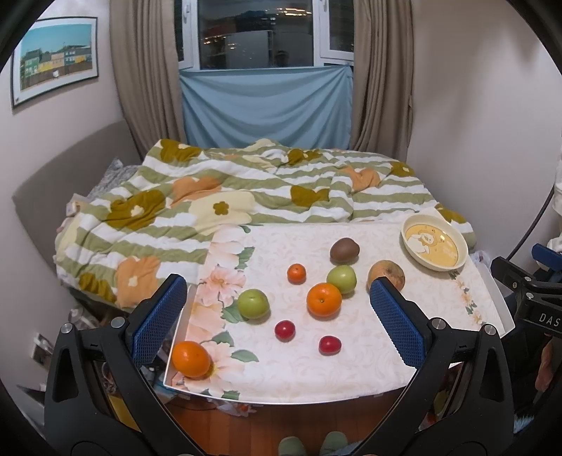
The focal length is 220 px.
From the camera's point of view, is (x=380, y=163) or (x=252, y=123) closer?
(x=380, y=163)

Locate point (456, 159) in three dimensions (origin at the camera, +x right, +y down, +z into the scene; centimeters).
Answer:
(96.5, -30.0, 85.4)

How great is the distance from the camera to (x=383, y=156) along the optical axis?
1.34 meters

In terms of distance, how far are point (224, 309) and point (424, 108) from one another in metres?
1.53

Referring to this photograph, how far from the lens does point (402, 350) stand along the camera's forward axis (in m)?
0.07

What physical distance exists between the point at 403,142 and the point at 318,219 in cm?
113.0

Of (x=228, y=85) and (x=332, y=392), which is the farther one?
(x=228, y=85)

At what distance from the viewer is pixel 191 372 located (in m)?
0.22

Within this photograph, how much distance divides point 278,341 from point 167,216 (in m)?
0.77

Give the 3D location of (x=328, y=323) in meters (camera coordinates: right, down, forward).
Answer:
(0.082, 0.183, 0.325)

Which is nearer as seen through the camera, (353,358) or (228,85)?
(353,358)

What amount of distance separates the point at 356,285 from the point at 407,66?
5.028 ft

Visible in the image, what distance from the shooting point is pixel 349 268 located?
363 millimetres

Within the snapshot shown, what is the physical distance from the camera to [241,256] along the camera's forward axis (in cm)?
45.5

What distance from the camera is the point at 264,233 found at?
1.676 ft

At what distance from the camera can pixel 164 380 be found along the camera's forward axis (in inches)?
8.00

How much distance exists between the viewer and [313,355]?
279 mm
